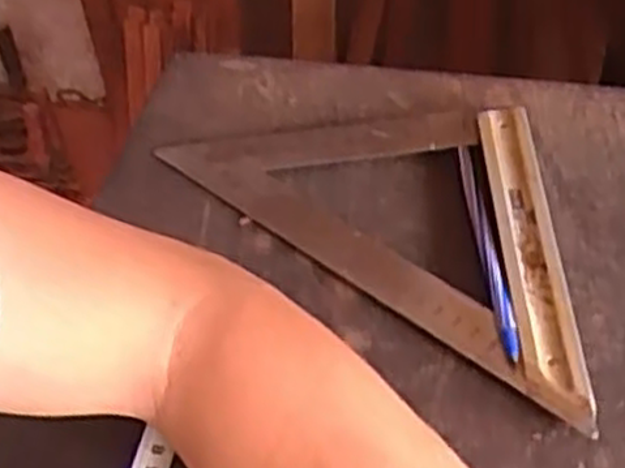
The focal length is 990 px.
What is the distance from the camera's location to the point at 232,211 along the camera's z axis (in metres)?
0.484

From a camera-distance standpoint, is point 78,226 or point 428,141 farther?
point 428,141

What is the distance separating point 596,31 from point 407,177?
0.911 m

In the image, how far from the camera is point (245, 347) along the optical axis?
0.341 m

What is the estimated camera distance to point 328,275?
454mm

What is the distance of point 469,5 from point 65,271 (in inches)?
46.12

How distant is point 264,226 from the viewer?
1.565 ft

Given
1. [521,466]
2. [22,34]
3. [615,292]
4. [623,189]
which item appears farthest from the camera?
[22,34]

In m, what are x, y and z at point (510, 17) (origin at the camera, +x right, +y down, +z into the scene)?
(0.279, -0.305, 1.392)

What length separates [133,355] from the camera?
0.336m

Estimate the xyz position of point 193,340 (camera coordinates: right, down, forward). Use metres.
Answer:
(-0.041, 0.037, 0.345)

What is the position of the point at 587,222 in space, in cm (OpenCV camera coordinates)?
(13.1, -0.6, 46.7)

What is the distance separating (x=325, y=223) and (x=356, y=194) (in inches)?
1.29

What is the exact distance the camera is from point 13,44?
1604mm

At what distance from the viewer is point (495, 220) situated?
17.81 inches

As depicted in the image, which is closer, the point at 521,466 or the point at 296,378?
the point at 296,378

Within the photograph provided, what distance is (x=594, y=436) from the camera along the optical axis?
0.386 metres

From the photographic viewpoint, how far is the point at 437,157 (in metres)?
0.492

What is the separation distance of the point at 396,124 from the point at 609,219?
0.381 feet

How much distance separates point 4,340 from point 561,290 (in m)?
0.234

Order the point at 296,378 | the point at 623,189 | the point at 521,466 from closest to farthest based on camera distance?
the point at 296,378
the point at 521,466
the point at 623,189

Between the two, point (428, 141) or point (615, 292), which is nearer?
point (615, 292)

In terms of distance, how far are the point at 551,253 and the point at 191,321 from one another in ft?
0.577
